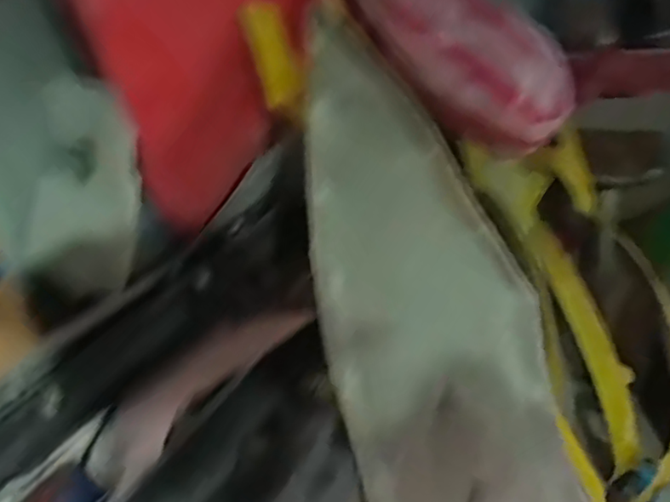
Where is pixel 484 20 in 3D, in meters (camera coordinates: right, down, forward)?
(0.253, -0.390, 1.031)

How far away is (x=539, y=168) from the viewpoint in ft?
4.83

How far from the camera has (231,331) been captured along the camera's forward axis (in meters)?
0.93

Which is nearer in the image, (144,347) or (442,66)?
(144,347)

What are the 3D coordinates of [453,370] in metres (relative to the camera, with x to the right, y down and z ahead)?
(0.161, 0.162, 0.852)

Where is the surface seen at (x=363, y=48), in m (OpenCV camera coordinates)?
(0.038, -0.275, 0.838)

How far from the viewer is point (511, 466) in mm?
897

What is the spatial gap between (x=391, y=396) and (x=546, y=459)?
10.87 inches

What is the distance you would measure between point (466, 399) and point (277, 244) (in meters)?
0.38

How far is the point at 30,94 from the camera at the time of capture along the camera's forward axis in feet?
3.22

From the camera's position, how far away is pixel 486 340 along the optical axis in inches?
33.56

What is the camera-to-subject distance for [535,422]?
90.5 cm

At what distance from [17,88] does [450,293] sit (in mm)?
706

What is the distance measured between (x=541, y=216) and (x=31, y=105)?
1.17 m

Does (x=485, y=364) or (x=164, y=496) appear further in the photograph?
(x=485, y=364)

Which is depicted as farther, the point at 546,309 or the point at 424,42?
the point at 546,309

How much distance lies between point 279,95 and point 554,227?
90.4 centimetres

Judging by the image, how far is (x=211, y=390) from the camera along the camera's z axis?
2.225 feet

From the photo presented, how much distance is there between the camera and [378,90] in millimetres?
835

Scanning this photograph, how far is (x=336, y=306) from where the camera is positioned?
80.0 cm

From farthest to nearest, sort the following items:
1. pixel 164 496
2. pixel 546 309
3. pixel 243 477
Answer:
1. pixel 546 309
2. pixel 243 477
3. pixel 164 496

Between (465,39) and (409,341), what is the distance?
55.1 centimetres

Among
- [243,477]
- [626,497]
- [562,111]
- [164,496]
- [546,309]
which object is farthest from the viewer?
[626,497]
